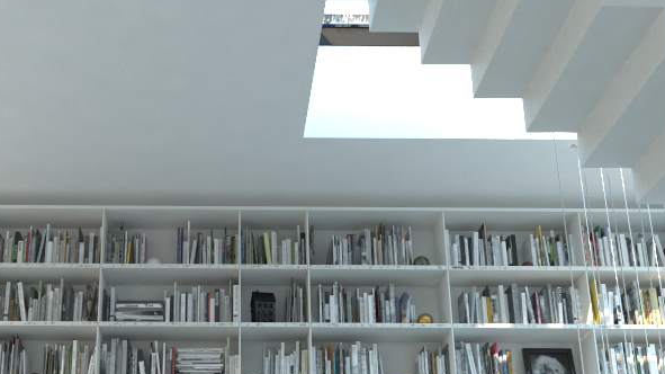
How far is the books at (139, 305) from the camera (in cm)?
616.2
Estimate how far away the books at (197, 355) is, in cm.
604.4
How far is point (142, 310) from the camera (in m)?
6.14
